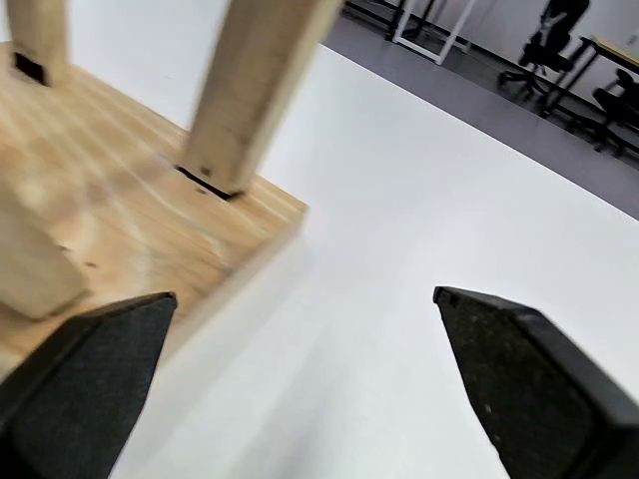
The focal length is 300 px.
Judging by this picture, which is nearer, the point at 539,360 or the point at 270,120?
the point at 539,360

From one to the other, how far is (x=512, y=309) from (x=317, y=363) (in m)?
0.100

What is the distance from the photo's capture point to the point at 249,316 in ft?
0.501

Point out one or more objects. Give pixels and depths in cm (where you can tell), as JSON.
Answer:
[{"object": "grey floor", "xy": [479, 76]}, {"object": "wooden seat board", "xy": [130, 209], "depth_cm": 15.6}, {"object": "white counter", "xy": [429, 170]}, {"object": "leg", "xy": [255, 80], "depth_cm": 13.8}]

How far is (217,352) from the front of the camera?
0.456 feet

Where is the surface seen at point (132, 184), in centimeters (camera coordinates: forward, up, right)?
(16.8, 4.4, -10.2)

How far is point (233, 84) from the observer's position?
0.142 m

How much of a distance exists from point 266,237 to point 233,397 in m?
0.083

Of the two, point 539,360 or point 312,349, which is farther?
point 312,349

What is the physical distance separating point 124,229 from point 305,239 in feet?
0.321

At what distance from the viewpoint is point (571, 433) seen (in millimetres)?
51

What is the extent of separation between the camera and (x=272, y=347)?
0.147 metres

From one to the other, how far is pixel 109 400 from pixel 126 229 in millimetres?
104

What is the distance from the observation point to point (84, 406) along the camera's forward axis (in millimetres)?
60

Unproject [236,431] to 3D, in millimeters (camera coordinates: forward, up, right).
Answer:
(124, -69, -33)

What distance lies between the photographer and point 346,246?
19.9cm

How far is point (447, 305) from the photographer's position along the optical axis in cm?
9.3
